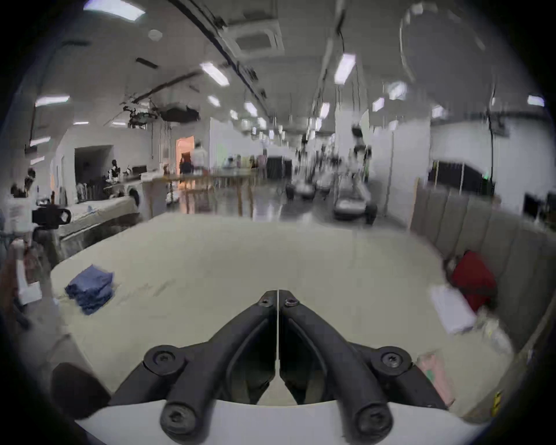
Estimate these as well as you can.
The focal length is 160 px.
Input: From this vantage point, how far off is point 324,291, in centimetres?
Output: 47.4
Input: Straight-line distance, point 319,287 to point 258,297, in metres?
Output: 0.197
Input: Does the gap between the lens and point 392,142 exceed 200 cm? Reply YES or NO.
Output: YES.
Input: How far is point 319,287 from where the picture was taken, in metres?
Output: 0.494
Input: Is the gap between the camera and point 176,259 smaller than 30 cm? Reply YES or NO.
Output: NO.
